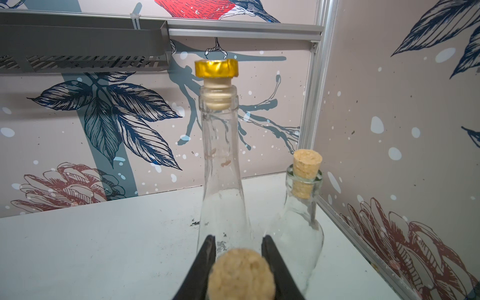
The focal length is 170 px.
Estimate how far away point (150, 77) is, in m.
0.438
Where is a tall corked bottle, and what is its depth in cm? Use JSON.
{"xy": [224, 219], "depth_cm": 14.8}
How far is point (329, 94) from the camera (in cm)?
48.2
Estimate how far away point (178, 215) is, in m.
0.444
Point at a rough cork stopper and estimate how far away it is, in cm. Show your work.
Pixel: (240, 278)
Edge pixels: (210, 274), (272, 274)
Size in the image = 272 - 210 = 62 px
Physical size ≈ 2.4 cm
Distance = focal length · physical size / size in the image = 170 · 2.4 / 62 = 6.6 cm
